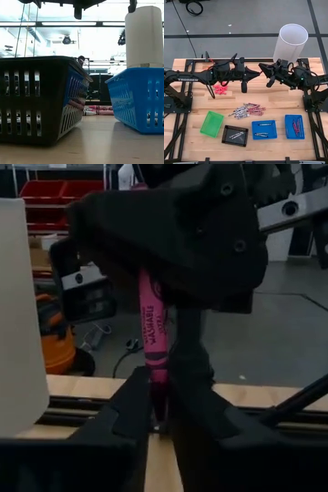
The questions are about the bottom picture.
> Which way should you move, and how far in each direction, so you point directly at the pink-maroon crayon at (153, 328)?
0.3 cm left; 2.0 cm up.
